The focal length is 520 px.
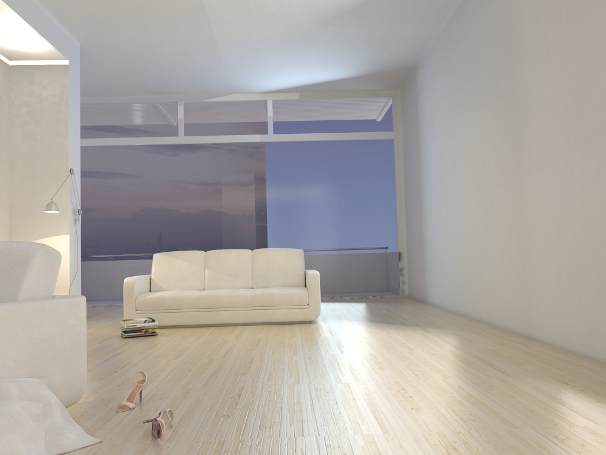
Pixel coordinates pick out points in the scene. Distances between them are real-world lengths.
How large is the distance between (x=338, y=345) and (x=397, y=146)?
5474mm

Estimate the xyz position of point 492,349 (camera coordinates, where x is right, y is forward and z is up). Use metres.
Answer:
(1.42, 3.95, -0.92)

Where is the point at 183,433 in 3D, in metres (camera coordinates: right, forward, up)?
(-0.51, 2.24, -0.88)

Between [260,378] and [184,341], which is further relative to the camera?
[184,341]

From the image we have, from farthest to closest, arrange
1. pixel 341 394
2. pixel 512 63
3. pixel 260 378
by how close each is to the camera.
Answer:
1. pixel 512 63
2. pixel 260 378
3. pixel 341 394

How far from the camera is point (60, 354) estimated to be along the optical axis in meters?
2.39

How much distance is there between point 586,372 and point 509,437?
136cm

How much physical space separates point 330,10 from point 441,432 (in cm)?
519

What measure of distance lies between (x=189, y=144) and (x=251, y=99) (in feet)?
20.0

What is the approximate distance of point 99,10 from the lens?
233 inches

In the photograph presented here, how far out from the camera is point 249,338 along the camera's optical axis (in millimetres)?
4852

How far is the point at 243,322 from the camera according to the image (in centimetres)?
577

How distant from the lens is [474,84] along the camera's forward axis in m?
5.54

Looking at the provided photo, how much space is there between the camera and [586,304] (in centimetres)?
356

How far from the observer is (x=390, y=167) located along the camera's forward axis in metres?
9.11

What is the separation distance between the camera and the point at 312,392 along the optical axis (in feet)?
9.38

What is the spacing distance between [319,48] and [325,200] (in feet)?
8.90

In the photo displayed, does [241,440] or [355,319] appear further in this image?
[355,319]

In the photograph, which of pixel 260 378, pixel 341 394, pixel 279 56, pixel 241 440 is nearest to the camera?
pixel 241 440

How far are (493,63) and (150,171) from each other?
34.9 feet

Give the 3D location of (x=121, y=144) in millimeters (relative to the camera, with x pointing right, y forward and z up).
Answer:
(-3116, 8986, 1424)

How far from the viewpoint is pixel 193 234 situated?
14635 mm
